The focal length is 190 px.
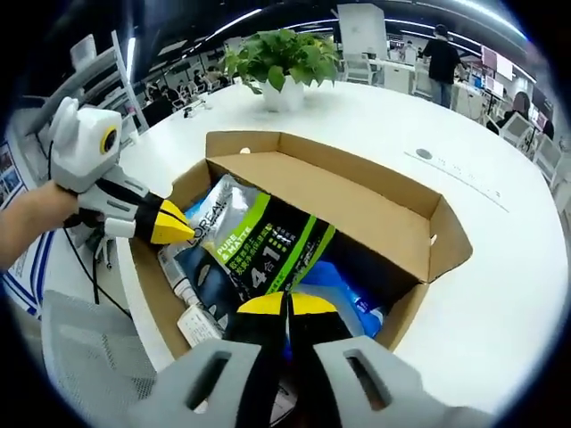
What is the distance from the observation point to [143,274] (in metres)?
0.143

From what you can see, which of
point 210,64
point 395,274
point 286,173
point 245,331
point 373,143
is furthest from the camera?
point 210,64

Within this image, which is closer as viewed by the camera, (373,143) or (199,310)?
(199,310)

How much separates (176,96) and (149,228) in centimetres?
607.0

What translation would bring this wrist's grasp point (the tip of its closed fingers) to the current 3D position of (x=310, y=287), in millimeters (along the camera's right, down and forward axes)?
(9, 6, 14)

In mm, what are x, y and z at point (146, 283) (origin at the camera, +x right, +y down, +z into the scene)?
(-137, 71, 137)

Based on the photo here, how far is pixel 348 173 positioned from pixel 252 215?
17.2cm

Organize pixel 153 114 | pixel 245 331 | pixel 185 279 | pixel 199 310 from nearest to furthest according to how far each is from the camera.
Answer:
pixel 245 331
pixel 199 310
pixel 185 279
pixel 153 114

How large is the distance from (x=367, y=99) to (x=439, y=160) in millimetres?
427

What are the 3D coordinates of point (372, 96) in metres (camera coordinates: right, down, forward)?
(0.350, -0.463, 0.601)

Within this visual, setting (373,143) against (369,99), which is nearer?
(373,143)

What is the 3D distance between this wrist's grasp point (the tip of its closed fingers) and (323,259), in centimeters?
3.8

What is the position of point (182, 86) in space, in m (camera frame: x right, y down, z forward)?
(-3.429, -4.130, 4.493)

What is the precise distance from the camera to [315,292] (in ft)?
0.454

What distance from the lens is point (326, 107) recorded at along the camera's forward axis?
54.6 cm

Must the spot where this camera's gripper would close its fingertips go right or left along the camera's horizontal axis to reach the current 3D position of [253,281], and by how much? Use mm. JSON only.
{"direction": "left", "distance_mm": 37}

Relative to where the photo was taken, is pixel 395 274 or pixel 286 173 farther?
pixel 286 173

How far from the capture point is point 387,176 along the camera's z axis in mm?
231

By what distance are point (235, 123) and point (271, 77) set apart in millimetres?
230

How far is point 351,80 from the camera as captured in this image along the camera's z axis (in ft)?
8.168

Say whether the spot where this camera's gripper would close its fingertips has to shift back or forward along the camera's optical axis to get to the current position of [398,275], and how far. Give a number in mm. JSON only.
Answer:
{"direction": "back", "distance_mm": 19}

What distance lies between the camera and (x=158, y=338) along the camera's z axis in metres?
0.163

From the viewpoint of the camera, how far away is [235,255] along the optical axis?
15.6 centimetres

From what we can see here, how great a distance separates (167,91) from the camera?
13.239 ft

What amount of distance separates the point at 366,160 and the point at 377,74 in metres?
3.126

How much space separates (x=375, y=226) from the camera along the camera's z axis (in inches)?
6.02

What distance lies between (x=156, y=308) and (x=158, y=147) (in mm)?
769
